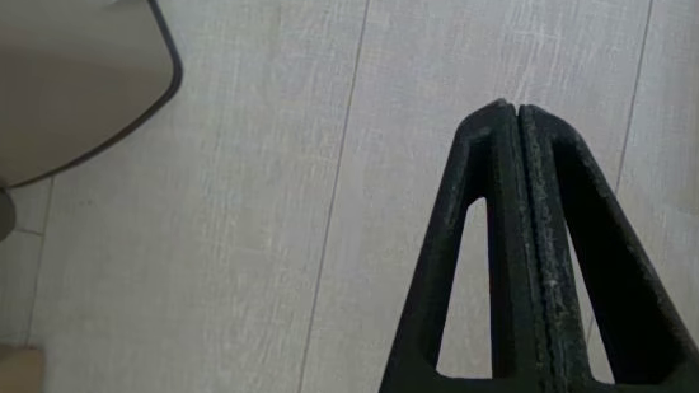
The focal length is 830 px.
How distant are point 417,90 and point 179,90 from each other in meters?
0.177

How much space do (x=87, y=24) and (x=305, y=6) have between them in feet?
0.592

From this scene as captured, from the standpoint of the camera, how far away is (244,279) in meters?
0.636

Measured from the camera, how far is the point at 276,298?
0.634 m

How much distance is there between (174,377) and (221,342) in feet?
0.146

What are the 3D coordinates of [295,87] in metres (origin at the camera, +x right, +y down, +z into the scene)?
(-0.039, -0.082, 0.621)

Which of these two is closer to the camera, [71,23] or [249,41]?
[71,23]

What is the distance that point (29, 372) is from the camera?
0.639 meters

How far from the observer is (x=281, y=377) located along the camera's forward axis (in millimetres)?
638

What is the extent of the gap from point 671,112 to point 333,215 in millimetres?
263

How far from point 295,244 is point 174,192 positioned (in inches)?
3.87

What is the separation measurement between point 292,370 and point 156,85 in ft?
0.760

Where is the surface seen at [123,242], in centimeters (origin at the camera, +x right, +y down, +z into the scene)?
(-16.7, 3.4, 64.4)

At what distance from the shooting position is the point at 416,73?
610mm

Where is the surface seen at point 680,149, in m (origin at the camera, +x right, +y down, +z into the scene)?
(0.246, -0.035, 0.592)

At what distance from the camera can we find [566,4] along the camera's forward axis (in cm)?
59.4

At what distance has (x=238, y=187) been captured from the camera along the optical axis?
0.631 metres

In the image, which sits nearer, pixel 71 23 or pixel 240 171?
pixel 71 23

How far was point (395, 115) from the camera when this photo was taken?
614 millimetres

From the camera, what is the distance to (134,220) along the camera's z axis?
0.642m
